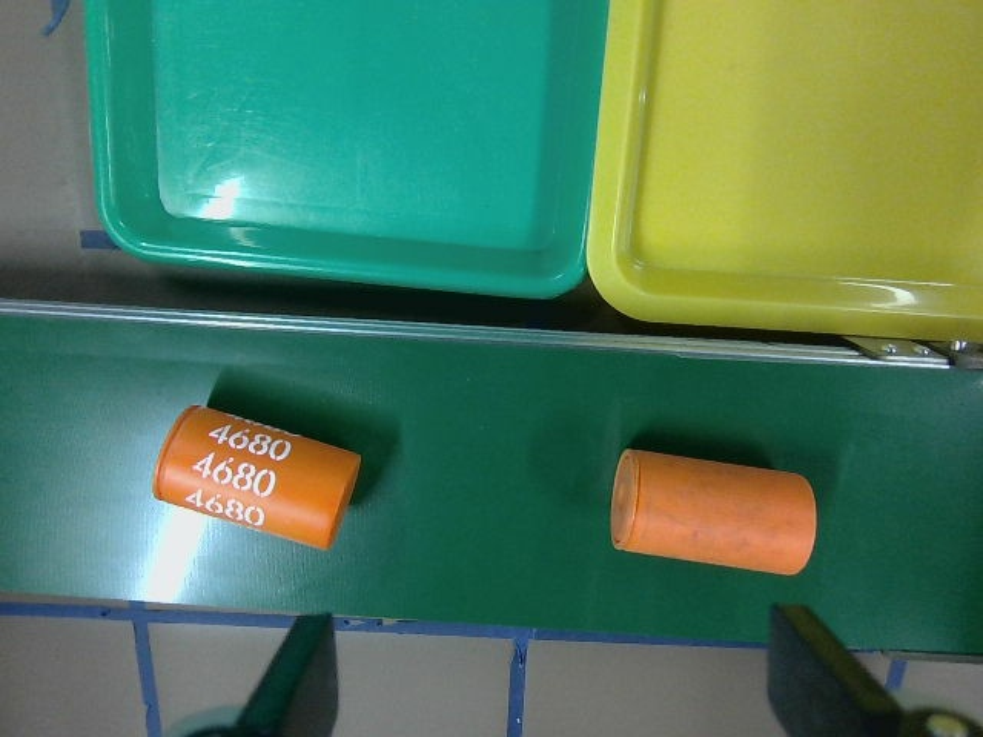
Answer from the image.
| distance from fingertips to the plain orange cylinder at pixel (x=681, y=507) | 6.6 inches |
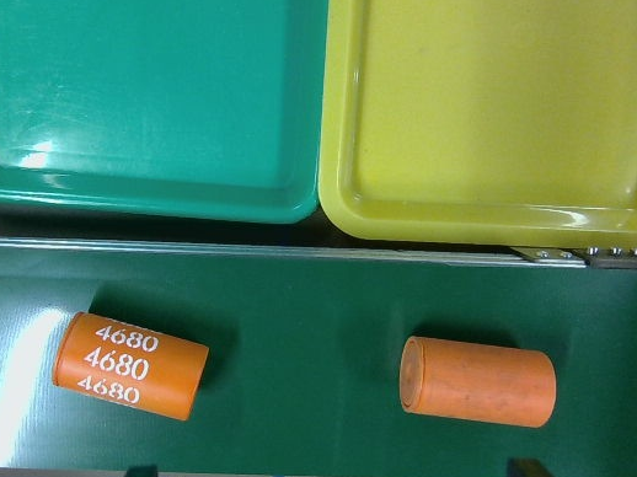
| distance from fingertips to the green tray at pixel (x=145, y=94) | 11.9 inches |
